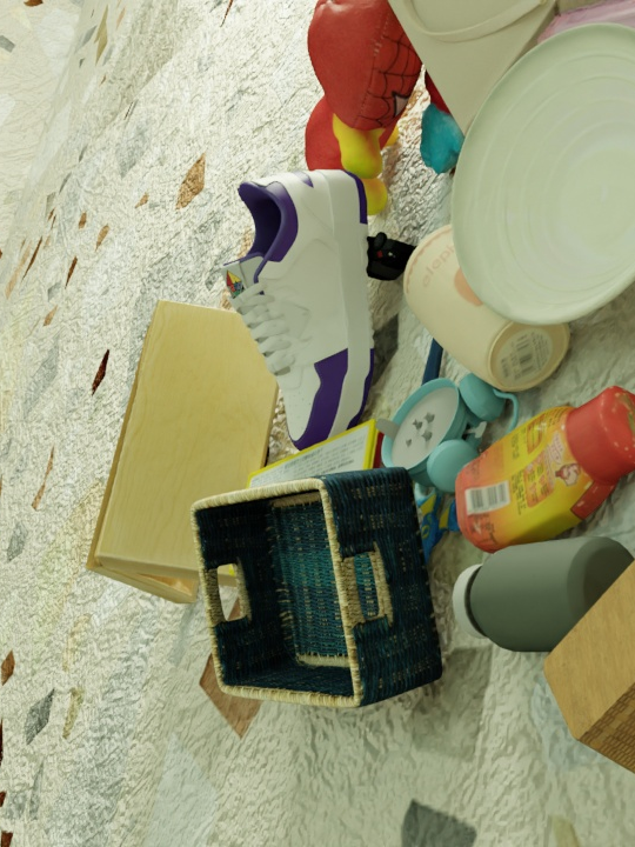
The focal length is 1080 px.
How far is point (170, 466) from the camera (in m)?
0.932
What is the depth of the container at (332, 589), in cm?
73.7
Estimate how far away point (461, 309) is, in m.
0.669
